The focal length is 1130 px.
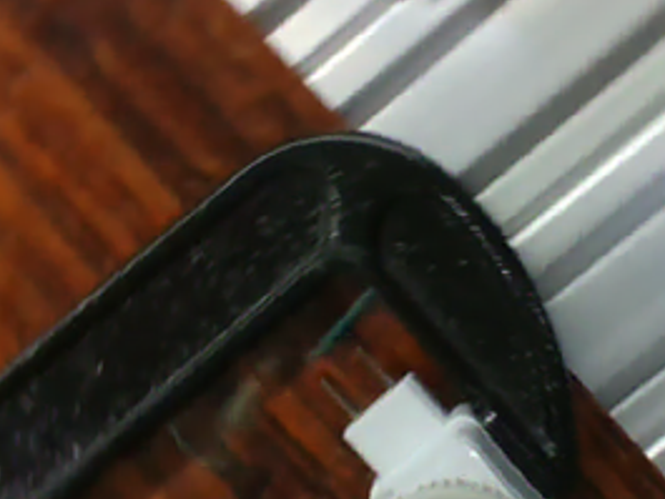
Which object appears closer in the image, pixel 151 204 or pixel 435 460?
pixel 435 460

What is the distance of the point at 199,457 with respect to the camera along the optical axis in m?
0.369

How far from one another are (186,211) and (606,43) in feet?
0.455

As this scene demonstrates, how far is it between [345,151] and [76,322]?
9.9 cm

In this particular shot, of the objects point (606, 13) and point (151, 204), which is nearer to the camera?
point (606, 13)

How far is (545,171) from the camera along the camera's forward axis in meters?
0.349

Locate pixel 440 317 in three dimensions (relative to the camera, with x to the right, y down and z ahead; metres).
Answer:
(0.033, 0.021, 0.342)

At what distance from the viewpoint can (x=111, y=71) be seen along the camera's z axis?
36.7cm

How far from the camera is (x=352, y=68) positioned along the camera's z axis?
14.04 inches

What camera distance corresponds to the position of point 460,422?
336 millimetres

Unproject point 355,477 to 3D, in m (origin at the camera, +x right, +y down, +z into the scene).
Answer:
(0.007, 0.073, 0.362)

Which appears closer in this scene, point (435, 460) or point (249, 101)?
point (435, 460)

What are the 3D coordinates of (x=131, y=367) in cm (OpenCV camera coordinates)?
(-6.2, 3.7, 36.1)

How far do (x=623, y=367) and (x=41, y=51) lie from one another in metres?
0.207

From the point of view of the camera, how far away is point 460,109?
35.2cm

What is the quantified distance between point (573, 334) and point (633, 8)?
10.2 cm

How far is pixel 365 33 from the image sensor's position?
0.356 meters

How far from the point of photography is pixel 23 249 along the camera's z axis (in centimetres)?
37.4

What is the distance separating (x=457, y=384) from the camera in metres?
0.342

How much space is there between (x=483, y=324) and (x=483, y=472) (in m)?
0.045
